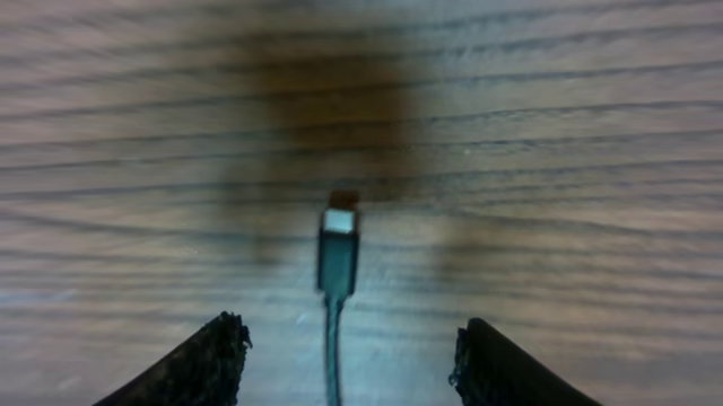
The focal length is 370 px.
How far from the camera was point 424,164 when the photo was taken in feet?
0.337

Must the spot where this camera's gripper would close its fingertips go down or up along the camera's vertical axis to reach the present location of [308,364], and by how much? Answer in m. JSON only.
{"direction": "down", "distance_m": 0.022}

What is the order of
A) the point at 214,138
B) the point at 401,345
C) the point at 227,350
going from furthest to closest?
the point at 401,345, the point at 214,138, the point at 227,350

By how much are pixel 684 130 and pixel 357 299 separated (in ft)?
0.344

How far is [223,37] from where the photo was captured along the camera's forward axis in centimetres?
9.2

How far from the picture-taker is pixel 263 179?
4.09 inches

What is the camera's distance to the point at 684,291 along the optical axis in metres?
0.117

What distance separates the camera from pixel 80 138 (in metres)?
0.100

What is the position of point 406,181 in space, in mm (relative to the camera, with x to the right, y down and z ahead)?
(14, -6, 104)

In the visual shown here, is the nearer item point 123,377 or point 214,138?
point 214,138

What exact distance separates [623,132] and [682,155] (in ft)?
0.064

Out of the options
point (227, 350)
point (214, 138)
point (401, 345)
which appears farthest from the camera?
point (401, 345)

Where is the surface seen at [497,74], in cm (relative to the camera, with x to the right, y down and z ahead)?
(3.6, -3.3, 9.5)

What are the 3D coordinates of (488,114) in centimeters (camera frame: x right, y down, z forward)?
(3.5, -2.3, 9.8)

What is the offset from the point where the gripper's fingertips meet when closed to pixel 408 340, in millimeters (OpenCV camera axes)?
(17, 12, 28)

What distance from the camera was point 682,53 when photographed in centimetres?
9.3

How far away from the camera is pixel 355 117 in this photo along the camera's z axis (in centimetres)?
9.8

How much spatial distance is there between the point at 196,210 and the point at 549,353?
12.5cm

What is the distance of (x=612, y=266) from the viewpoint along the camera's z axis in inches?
4.49

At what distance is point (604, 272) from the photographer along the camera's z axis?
11.5cm

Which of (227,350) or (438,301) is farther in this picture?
(438,301)

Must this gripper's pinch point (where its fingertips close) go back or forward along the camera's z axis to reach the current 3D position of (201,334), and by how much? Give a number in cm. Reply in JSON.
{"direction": "back", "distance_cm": 1.7}

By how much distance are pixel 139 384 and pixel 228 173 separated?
58 mm

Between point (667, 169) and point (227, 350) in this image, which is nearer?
point (227, 350)

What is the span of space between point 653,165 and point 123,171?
0.150 metres

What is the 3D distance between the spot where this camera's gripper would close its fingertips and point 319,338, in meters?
0.033

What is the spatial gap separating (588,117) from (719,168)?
4.3 centimetres
